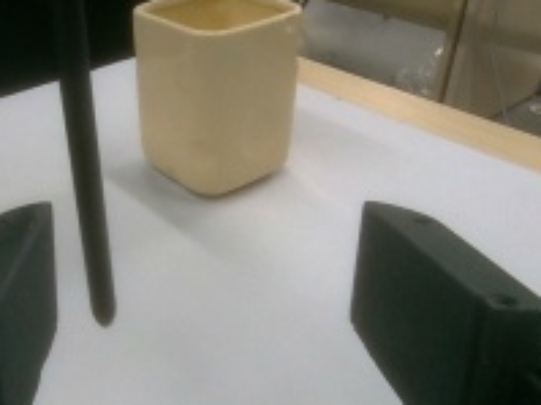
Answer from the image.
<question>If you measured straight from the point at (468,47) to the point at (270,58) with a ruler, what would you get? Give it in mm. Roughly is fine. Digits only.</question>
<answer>1441</answer>
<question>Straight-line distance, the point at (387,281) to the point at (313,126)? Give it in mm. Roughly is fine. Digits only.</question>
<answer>368</answer>
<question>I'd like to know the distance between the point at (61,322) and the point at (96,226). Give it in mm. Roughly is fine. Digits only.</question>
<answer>135</answer>
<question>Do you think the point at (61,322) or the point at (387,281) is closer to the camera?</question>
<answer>point at (387,281)</answer>
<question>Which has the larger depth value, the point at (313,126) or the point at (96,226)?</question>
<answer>point at (313,126)</answer>
